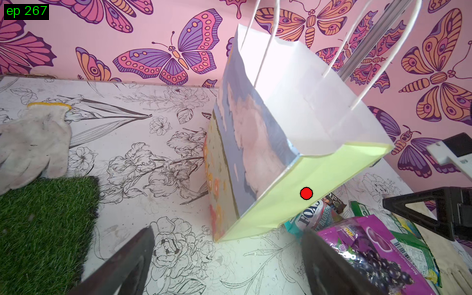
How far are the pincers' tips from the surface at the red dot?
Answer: 11.9 cm
